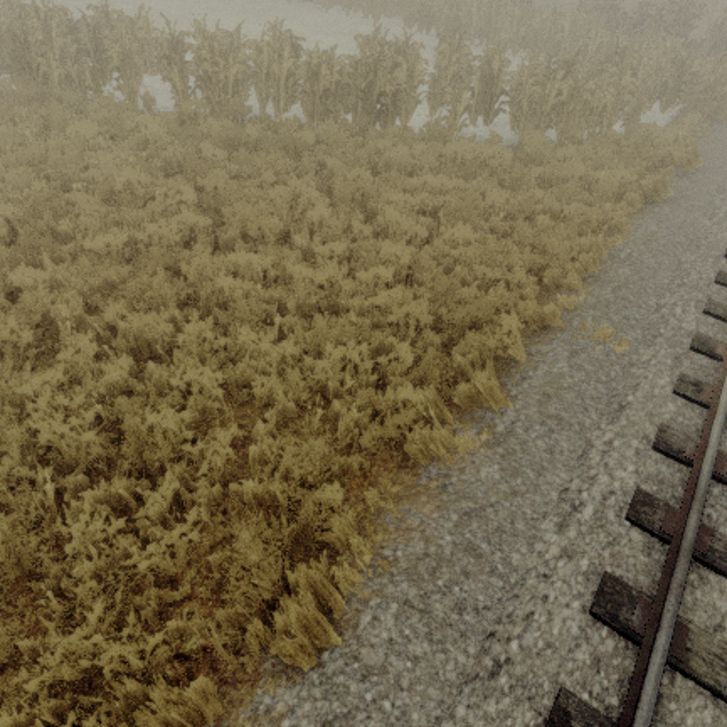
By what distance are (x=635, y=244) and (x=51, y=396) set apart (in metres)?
9.20

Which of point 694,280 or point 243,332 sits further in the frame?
point 694,280

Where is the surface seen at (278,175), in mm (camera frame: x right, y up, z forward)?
(-1690, 3787, 10688)

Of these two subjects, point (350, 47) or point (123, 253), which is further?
point (350, 47)

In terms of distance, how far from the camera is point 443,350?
291 inches

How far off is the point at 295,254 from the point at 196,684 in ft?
19.4

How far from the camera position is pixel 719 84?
50.4ft

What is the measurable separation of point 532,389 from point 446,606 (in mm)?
2905

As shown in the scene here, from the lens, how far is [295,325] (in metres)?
7.43

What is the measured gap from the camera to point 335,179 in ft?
33.0

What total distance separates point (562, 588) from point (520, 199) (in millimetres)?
7947

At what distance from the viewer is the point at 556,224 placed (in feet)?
32.1

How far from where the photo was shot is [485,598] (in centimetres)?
445

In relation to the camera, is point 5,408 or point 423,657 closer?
point 423,657

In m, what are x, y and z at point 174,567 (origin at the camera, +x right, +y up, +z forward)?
(-1.61, -1.74, 4.82)

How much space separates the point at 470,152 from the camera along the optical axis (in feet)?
39.9

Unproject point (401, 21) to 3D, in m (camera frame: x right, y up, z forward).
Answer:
(1.89, 16.91, 25.50)

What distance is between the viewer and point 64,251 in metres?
8.16

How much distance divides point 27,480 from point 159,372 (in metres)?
1.61

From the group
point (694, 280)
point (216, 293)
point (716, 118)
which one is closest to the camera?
point (216, 293)

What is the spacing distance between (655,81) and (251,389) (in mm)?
18006

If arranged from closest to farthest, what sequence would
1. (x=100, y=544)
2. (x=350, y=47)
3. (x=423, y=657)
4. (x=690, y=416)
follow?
(x=423, y=657) → (x=100, y=544) → (x=690, y=416) → (x=350, y=47)

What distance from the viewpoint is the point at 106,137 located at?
1087cm
